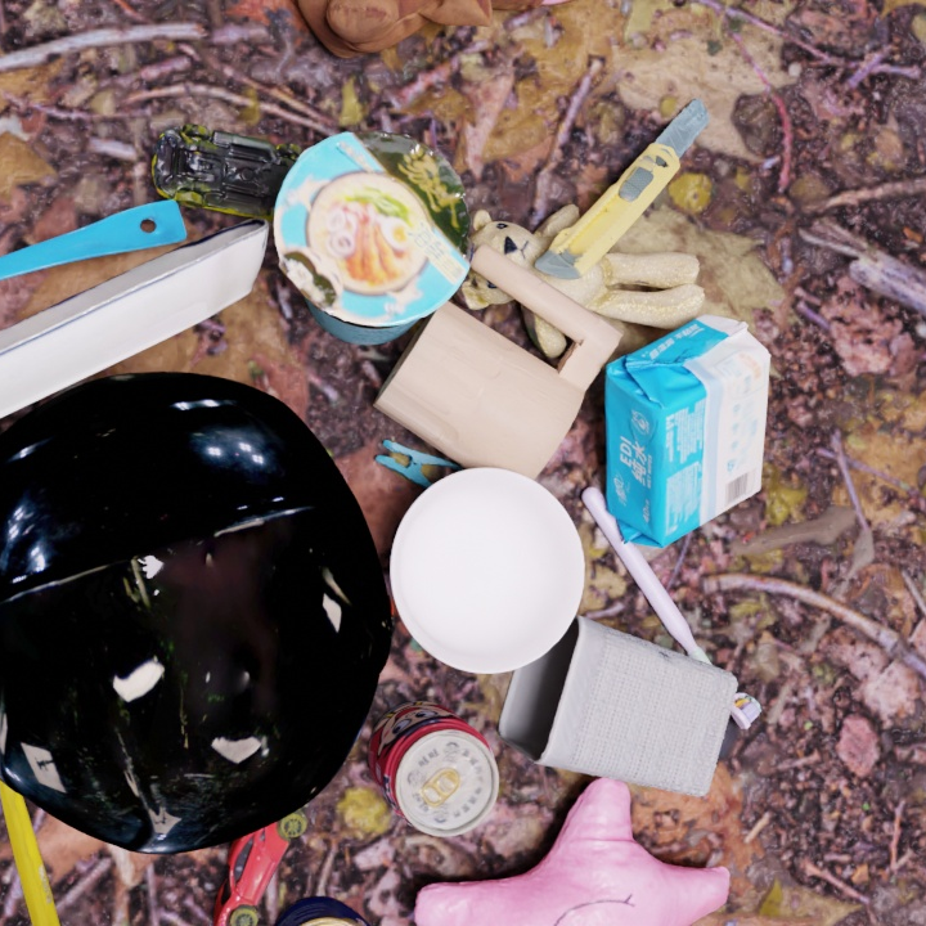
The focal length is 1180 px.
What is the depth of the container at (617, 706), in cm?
73.3
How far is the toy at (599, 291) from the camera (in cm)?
74.7
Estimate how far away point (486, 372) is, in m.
0.678
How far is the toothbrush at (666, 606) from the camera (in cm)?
77.6
